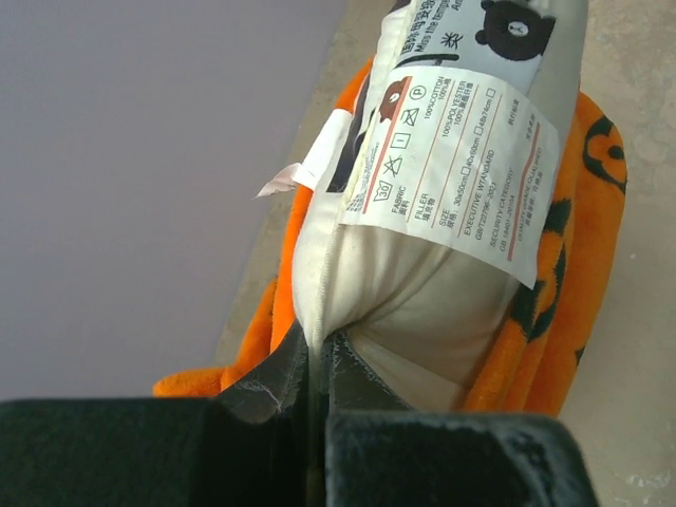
Question: Pixel (85, 332) or pixel (621, 284): which one is nearer the camera? Tell me briefly.
Answer: Pixel (621, 284) sits closer.

Question: Depth reading at pixel (208, 173)? Tell me briefly.
Answer: About 713 mm.

Question: Quick sanity check: pixel (180, 269) more than 1000 mm out from the camera?
Answer: No

Question: depth from camera for pixel (154, 108)
Tell me briefly.
Answer: Pixel (154, 108) sits about 619 mm away.

Question: Estimate how far from the lens pixel (659, 156) is. Tell me briefly.
Answer: The camera is 472 mm from pixel (659, 156).

Question: What's the camera's distance to pixel (407, 416)? Tell me briefly.
Answer: Estimated at 33 mm.

Question: Could you tell me how far apart pixel (659, 156) and pixel (208, 173) really are? Tell me briefly.
Answer: Around 650 mm, point to point.

Question: Based on this photo, what's the distance between pixel (407, 416) and pixel (154, 108)? Tell me briefly.
Answer: My estimate is 697 mm.

